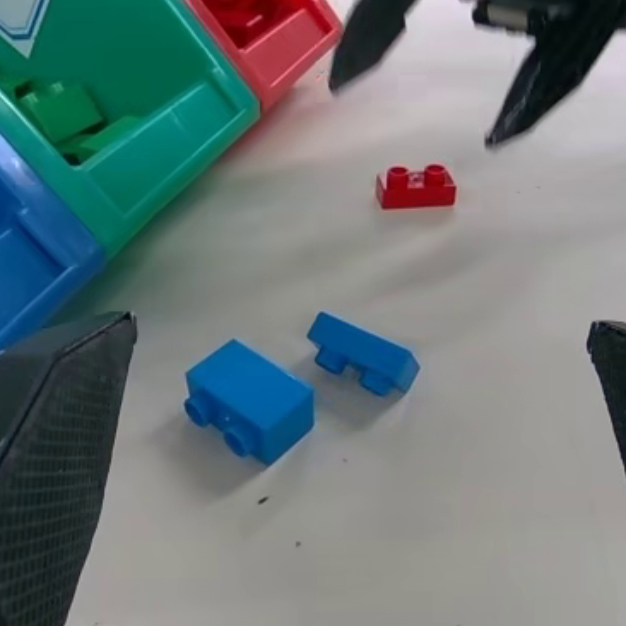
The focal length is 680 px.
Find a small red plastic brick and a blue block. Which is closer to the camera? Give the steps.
Small red plastic brick: at (402, 190), depth ≈ 27.6 cm
Blue block: at (253, 401), depth ≈ 17.9 cm
Comparison: 17.9 < 27.6
Closer to the camera: blue block
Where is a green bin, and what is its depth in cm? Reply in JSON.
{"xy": [124, 98], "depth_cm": 30.0}
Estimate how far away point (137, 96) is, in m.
0.297
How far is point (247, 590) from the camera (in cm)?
15.2
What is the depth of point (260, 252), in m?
0.257
